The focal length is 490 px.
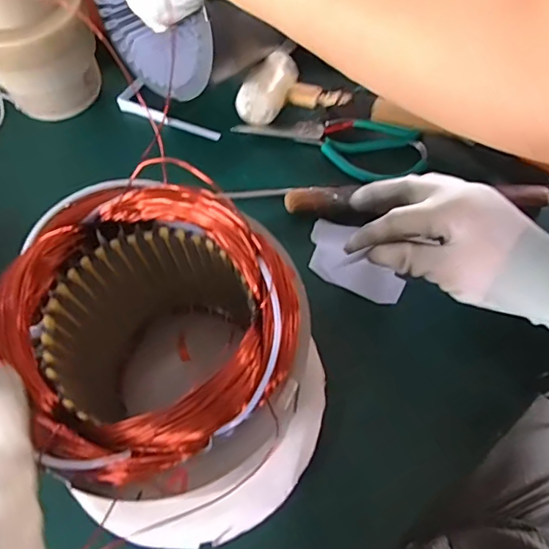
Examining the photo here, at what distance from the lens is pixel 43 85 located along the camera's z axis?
0.452 m

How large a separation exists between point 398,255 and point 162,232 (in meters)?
0.167

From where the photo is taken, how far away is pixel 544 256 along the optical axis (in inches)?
11.77

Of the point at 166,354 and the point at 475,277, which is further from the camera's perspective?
the point at 166,354

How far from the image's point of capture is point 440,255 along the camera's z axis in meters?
0.327

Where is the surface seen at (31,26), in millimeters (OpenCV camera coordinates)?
(-207, -212, 407)

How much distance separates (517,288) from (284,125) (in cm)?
26.3

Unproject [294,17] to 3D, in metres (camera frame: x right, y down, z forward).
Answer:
(0.010, -0.133, 0.246)

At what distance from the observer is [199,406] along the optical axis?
196mm

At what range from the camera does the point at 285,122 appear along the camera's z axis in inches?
18.43

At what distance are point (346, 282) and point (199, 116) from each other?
0.732 feet

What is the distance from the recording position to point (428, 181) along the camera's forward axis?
34.3 cm

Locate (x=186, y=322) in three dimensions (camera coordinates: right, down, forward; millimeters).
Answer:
(-69, 37, 380)

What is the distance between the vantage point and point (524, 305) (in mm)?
309

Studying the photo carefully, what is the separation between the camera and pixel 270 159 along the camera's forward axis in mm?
483

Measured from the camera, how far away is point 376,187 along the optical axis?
0.369 metres

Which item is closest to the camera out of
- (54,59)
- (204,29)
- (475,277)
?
(475,277)

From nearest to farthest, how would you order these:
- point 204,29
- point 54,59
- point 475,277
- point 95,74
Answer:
point 475,277
point 204,29
point 54,59
point 95,74

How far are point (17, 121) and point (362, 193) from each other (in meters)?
0.359

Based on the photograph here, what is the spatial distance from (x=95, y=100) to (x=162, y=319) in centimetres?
27.8

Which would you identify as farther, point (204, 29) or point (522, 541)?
point (522, 541)

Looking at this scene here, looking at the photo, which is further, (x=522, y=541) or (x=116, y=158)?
(x=116, y=158)

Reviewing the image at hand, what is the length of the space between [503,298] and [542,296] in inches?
0.87
